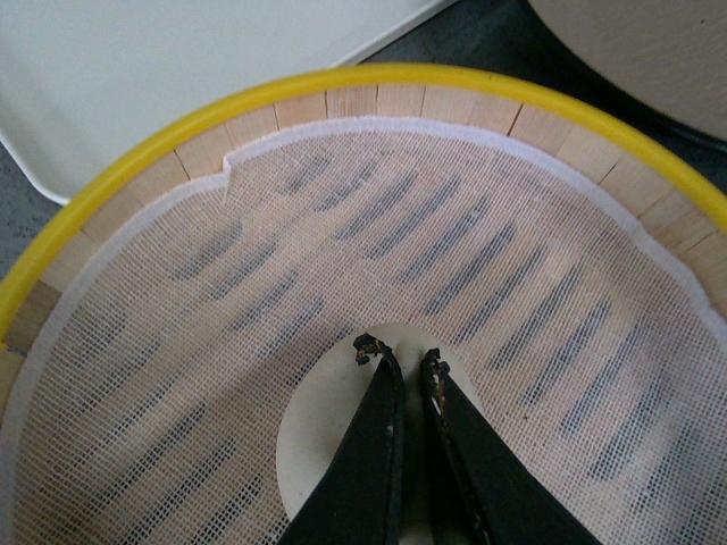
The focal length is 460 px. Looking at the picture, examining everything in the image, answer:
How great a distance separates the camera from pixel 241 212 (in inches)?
6.27

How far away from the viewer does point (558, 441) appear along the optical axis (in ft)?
0.434

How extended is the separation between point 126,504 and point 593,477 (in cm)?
13.0

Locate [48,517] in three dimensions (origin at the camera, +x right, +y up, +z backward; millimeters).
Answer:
(-79, -60, -112)

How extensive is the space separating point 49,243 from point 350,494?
10.6 cm

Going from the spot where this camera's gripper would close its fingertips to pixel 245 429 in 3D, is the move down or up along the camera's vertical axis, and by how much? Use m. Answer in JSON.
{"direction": "down", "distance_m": 0.023}

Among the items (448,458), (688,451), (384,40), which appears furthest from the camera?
(384,40)

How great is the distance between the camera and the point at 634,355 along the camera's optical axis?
0.464 ft

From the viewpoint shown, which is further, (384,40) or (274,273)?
(384,40)

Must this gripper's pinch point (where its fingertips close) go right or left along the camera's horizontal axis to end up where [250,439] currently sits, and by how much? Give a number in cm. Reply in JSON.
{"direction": "left", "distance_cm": 4.1}

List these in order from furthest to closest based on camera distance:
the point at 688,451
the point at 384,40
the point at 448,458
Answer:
the point at 384,40
the point at 688,451
the point at 448,458

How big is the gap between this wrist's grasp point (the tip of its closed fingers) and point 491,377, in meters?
0.050

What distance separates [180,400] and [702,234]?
6.40 inches

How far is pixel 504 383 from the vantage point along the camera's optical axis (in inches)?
5.48

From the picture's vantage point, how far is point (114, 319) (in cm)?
13.8

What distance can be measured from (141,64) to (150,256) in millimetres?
142

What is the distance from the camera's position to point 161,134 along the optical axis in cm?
13.2

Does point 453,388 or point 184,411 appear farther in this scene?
point 184,411

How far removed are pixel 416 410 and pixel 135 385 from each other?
3.72 inches

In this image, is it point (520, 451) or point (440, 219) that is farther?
point (440, 219)

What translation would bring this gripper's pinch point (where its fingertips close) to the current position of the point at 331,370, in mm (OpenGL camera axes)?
(-16, 0, -4)

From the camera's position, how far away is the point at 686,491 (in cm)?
12.5

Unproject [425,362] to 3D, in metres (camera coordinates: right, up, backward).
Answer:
(0.012, -0.017, -0.090)

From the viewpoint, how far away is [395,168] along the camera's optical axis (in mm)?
167

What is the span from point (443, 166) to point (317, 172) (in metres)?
0.046

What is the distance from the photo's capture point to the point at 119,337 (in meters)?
0.137

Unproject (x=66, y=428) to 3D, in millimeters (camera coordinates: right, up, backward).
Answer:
(-81, -41, -123)
